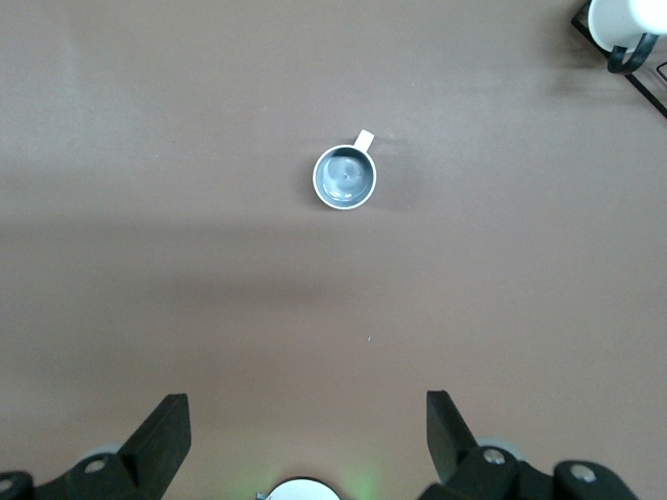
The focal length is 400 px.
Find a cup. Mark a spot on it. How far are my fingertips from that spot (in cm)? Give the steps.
Where the fingertips would meet: pixel (309, 398), depth ≈ 16.4 cm
Cup: pixel (344, 174), depth ≈ 61.1 cm
Ahead = object depth − fingertip depth = 61.1 − 16.4 = 44.7 cm
Right of the fingertips ≈ 2.3 cm
Down from the fingertips ≈ -17.6 cm
Total distance = √(ahead² + right² + down²) = √(44.7² + 2.3² + (-17.6)²) = 48.1 cm
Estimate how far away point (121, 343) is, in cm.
70.8
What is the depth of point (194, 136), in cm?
62.6
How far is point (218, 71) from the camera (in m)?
0.605
